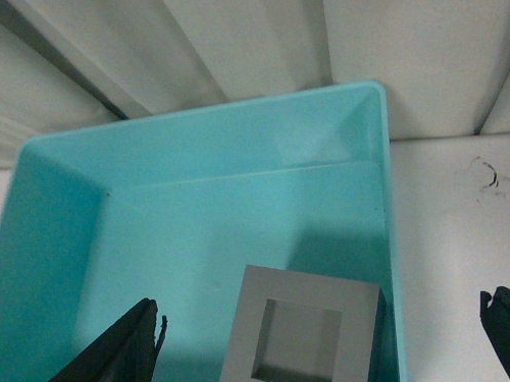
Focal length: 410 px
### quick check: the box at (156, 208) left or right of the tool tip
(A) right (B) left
(B)

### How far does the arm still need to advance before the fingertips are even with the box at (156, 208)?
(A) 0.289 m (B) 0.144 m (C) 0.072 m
(A)

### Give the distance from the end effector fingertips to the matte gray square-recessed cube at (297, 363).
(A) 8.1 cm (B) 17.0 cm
(B)

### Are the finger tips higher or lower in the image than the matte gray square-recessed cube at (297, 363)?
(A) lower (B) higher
(B)

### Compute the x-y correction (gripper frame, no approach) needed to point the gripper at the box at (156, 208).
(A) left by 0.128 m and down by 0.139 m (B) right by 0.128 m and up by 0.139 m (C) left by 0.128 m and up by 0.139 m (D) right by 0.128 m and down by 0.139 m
(A)

